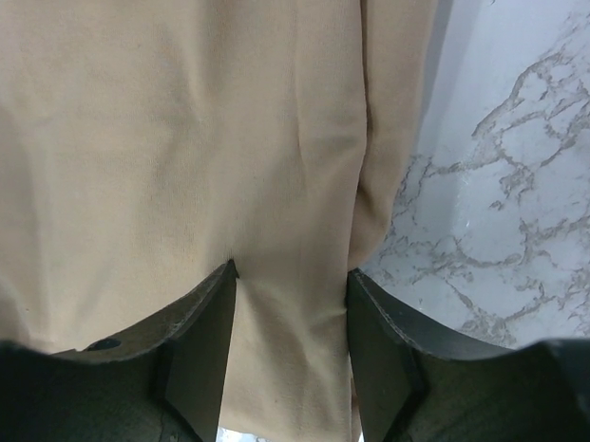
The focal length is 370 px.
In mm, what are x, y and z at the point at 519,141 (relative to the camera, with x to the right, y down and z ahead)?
(75, -27, 124)

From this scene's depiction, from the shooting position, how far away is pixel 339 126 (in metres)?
0.125

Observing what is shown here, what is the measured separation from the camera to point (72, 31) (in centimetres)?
14.8

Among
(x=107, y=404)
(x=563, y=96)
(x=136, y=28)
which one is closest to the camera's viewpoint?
(x=107, y=404)

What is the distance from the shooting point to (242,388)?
6.33 inches

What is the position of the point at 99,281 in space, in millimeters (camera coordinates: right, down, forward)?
(-93, 29, 174)

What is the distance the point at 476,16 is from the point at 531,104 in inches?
1.32

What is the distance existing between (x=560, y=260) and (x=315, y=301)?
88 mm

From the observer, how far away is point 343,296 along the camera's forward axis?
139 millimetres

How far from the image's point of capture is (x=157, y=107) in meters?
0.145

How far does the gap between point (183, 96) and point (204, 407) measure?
0.109 metres

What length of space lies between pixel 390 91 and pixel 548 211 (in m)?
0.069

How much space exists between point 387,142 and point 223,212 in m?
0.068

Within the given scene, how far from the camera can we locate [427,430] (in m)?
0.063

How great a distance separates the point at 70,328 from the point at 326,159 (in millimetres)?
160

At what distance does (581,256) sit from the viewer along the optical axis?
0.128 meters

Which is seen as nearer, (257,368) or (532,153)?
(532,153)

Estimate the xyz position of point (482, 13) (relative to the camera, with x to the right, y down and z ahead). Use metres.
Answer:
(0.059, -0.066, 0.116)

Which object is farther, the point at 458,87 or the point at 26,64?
the point at 26,64

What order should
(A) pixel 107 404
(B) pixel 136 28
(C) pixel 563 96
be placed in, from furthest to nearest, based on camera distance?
1. (B) pixel 136 28
2. (C) pixel 563 96
3. (A) pixel 107 404

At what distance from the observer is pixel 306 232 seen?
0.448 ft

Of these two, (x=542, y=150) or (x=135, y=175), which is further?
(x=135, y=175)

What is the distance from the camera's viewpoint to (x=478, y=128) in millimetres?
126
